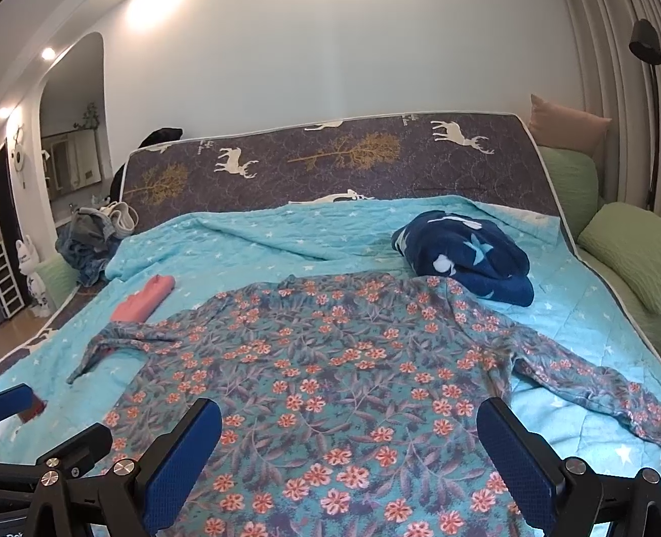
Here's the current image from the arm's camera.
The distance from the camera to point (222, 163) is 1.29 meters.
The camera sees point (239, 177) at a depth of 1.24 meters.
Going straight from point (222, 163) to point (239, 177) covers 0.15 meters.
